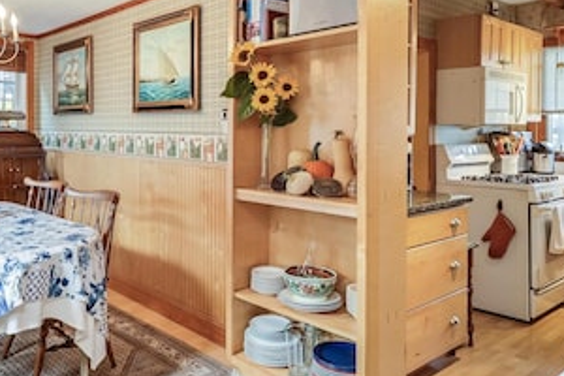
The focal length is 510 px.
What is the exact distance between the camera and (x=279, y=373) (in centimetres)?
256

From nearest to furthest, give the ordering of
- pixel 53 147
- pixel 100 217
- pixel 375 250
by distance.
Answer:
pixel 375 250
pixel 100 217
pixel 53 147

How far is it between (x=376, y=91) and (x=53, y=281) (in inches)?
60.1

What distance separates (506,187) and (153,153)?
2423mm

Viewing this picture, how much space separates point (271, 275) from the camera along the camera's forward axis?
263 cm

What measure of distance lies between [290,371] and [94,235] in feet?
3.68

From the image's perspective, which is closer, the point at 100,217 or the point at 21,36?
the point at 100,217

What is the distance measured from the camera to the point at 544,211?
12.5ft

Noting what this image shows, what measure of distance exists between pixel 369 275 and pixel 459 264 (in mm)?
1029

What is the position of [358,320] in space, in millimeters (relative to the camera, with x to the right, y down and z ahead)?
(269, 505, 2143)

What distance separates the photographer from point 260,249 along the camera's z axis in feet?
9.06

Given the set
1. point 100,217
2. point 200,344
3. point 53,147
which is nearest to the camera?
point 100,217

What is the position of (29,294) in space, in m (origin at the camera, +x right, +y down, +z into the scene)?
(-1.03, 0.43, 1.95)

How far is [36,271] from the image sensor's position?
77.6 inches

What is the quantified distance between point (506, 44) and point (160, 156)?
2.86 meters

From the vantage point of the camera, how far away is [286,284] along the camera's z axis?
8.31ft

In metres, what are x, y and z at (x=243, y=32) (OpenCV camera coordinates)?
(-0.20, -0.77, 2.48)

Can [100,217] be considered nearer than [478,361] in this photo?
Yes

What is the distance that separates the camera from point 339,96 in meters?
2.48

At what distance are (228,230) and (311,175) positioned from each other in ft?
1.73

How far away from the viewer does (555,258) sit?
158 inches

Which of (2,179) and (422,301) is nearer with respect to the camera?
(422,301)

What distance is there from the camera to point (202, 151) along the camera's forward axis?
10.6 feet
